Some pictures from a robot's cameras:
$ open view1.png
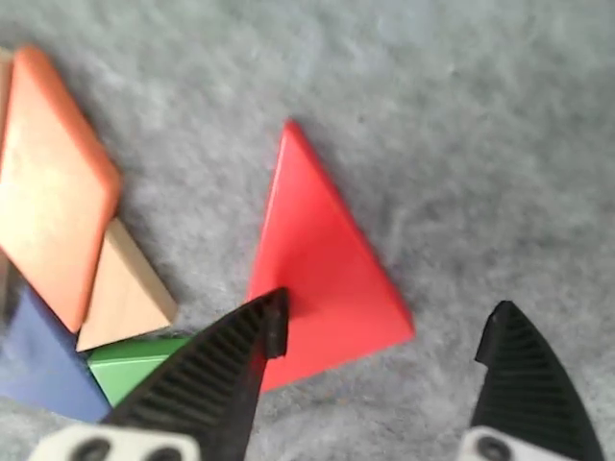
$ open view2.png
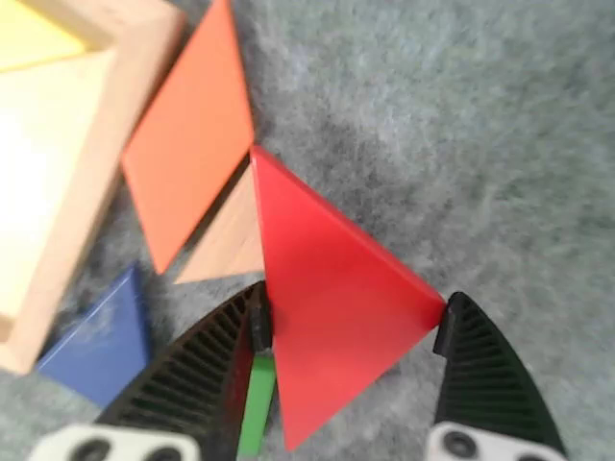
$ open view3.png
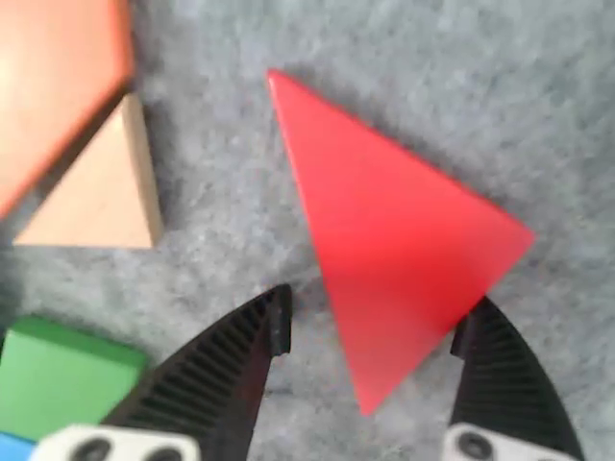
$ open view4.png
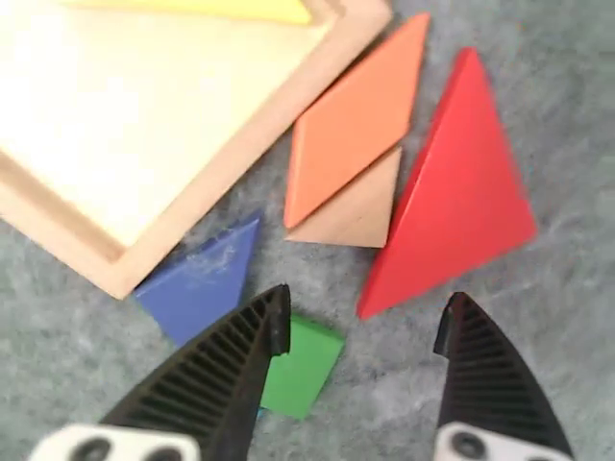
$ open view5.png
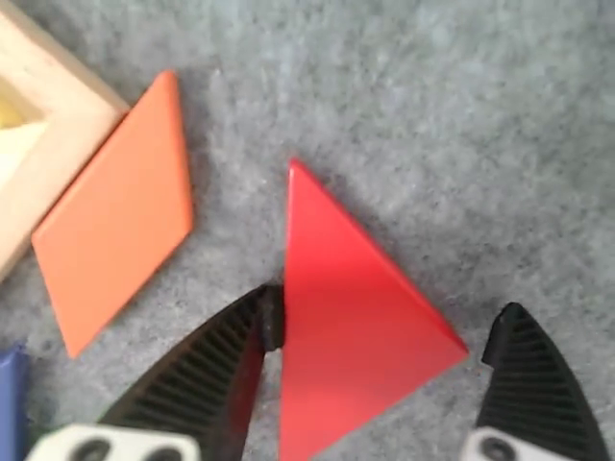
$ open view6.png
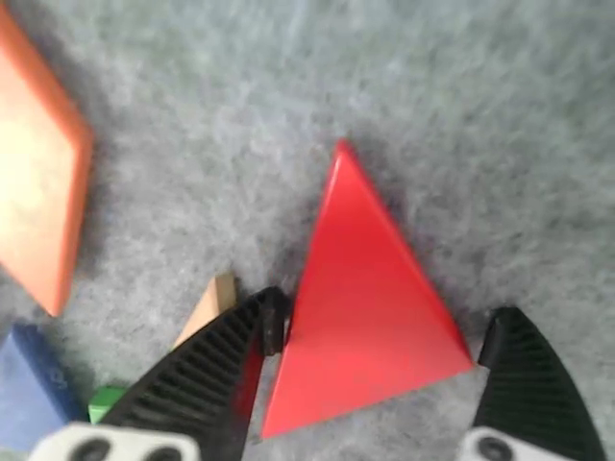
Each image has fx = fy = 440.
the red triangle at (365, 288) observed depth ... 104 millimetres
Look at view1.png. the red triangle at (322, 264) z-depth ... 115 millimetres
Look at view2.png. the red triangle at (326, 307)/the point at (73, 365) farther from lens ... the point at (73, 365)
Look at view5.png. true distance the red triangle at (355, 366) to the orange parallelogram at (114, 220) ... 70 millimetres
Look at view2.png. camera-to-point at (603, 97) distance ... 119 millimetres
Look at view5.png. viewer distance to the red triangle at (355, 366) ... 115 millimetres
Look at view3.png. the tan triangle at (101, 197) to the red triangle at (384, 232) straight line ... 63 millimetres
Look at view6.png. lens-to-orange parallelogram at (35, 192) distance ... 95 millimetres
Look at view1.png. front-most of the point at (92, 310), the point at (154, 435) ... the point at (154, 435)
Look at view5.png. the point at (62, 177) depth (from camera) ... 92 millimetres
